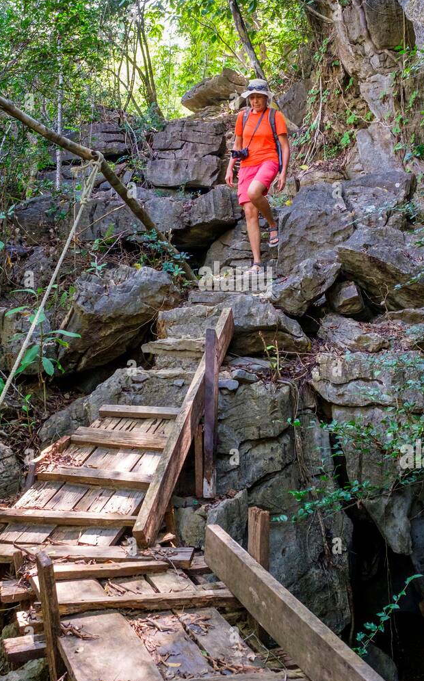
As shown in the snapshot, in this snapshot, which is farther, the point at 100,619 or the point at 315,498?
the point at 315,498

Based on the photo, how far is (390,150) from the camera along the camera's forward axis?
9401 millimetres

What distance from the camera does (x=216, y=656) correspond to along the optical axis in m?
3.31

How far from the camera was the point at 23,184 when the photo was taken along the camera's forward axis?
30.3ft

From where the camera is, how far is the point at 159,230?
28.6ft

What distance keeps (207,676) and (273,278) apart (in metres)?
5.83

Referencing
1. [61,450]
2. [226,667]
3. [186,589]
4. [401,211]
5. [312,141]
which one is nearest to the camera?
[226,667]

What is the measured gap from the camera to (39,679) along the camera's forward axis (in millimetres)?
4099

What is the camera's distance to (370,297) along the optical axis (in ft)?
25.1

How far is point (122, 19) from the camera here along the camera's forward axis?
12.3 meters

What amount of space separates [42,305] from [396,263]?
432 centimetres

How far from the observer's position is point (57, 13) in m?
8.58

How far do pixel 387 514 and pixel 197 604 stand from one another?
3.07 metres

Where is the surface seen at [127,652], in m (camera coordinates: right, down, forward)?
(-0.41, 1.52, 3.29)

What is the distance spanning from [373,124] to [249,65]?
15.9 feet

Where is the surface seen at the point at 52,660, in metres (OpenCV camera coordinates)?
(-0.79, 1.59, 3.38)

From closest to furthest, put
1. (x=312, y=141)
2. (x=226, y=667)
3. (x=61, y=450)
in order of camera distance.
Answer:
(x=226, y=667)
(x=61, y=450)
(x=312, y=141)

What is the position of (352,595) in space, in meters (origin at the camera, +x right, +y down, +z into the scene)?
(1.38, 2.49, 6.49)

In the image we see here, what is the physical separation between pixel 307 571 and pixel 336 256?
348 cm

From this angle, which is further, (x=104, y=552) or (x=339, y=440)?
(x=339, y=440)

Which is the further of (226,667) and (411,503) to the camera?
(411,503)

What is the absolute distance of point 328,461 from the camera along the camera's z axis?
6381mm

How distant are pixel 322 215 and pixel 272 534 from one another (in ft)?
13.7
